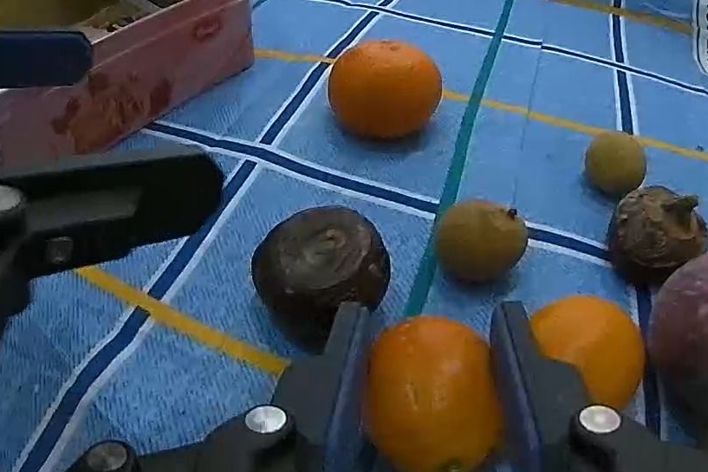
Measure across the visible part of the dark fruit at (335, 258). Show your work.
Actual size ~ 3.7 cm
Endpoints: (268, 309), (375, 229)
Size in pixels = sqrt((375 - 268)**2 + (309 - 229)**2) = 134 px
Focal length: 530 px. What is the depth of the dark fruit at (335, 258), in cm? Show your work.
Distance from the camera = focal length * actual size / size in pixels = 530 * 3.7 / 134 = 14.6 cm
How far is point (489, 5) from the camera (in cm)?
34.4
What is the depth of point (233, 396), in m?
0.126
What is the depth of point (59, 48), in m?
0.133
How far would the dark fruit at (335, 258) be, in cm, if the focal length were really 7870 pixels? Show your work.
Distance from the camera = focal length * actual size / size in pixels = 7870 * 3.7 / 134 = 217.3 cm
